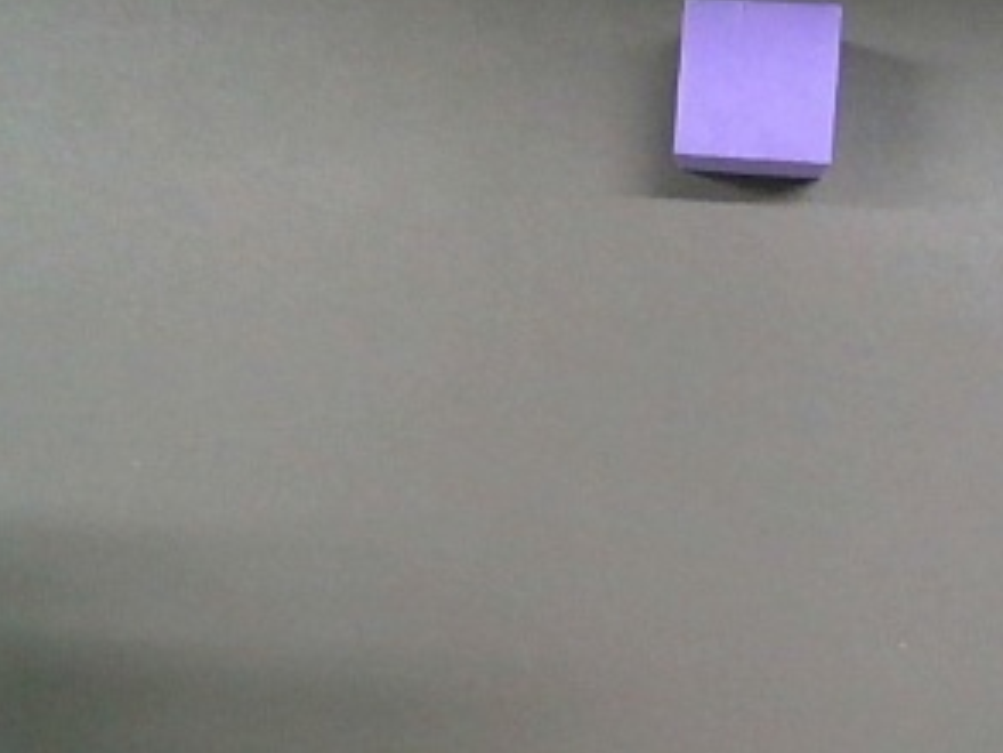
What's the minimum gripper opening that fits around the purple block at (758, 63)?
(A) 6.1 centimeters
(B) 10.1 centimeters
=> A
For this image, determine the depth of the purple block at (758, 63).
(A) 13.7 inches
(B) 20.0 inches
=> B
